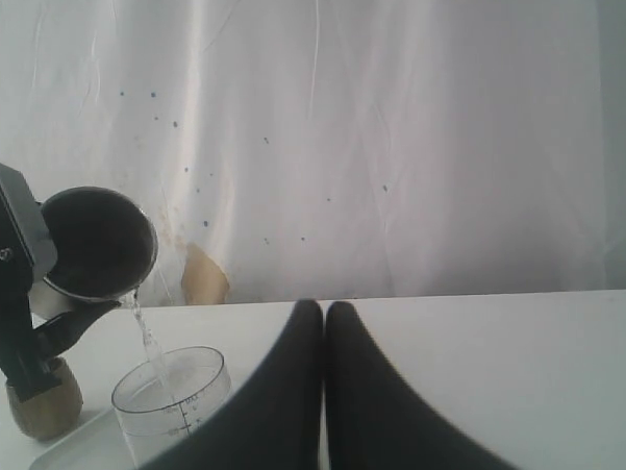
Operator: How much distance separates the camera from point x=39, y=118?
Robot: About 0.959 meters.
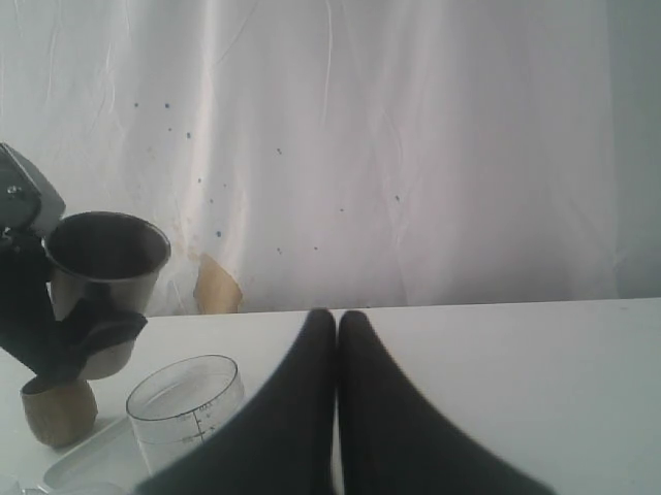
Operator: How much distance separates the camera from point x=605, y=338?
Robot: About 0.619 meters.
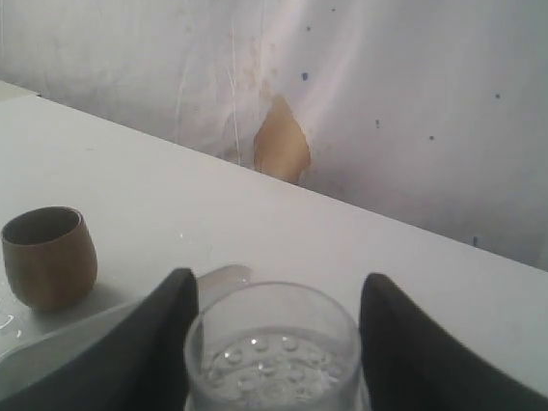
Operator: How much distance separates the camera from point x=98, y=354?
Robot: About 0.079 meters.
